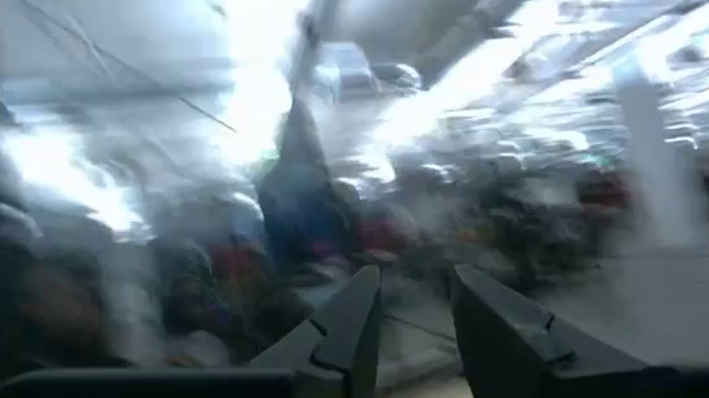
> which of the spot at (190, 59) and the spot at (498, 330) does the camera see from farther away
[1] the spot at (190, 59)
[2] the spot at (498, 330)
1
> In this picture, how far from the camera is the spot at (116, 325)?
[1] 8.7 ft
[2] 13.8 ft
1
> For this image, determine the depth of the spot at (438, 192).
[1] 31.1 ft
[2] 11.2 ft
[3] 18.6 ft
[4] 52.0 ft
2
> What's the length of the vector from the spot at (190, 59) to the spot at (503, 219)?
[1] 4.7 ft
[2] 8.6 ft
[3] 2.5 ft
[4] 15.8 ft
2
